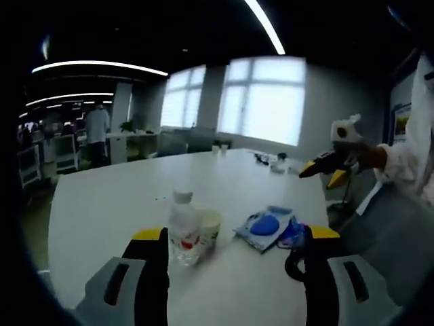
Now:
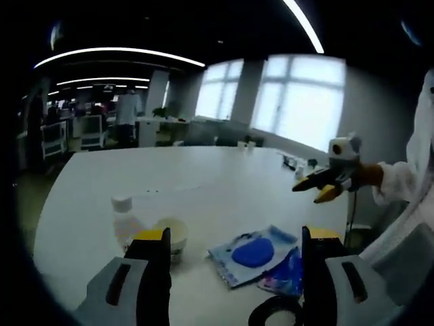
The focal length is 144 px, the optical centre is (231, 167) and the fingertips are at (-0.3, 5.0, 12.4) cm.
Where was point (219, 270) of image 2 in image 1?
[249, 241]
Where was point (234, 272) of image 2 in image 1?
[259, 241]
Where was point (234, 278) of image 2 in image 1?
[260, 245]
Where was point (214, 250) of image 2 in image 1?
[237, 229]
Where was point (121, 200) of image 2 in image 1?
[184, 194]
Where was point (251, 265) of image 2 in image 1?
[267, 234]
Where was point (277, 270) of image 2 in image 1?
[286, 233]
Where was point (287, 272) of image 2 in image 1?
[294, 231]
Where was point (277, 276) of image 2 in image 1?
[288, 236]
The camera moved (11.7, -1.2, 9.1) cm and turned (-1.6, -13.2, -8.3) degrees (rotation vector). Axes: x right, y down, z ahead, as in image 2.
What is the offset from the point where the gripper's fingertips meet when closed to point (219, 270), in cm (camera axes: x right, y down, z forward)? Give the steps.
Same point in image 1: (249, 241)
Lens distortion: too large to triangulate
Depth ~ 23.3 cm
Right of the camera ~ -2.3 cm
Down from the camera ~ 20.5 cm
Offset = (right, down, depth) - fingertips = (-2.3, 20.5, 23.3) - (-0.3, 5.0, 12.4) = (-2.0, 15.5, 10.9) cm
Would the fingertips close on that exact spot? no
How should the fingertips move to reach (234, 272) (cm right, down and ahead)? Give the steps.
Same point in image 1: (259, 241)
Lens distortion: significant, but it mostly cancels in the depth
Without the rotation = (259, 241) rotated by (1.6, 13.2, 8.3) degrees = (283, 247)
Parallax in x = 283 - 234 = 49 px
Pixels from centre = 283 - 231 = 52 px
Depth = (focal length * move right - pixels from centre * move ahead) / parallax = (144 * 11.7 - 52 * 9.1) / 49 = (1684.8 - 473.2) / 49 = 1211.6 / 49 = 24.7 cm
Right of the camera ~ 0.8 cm
Down from the camera ~ 22.3 cm
Offset = (right, down, depth) - fingertips = (0.8, 22.3, 24.7) - (-0.3, 5.0, 12.4) = (1.1, 17.3, 12.3) cm
Would the fingertips close on that exact spot? no
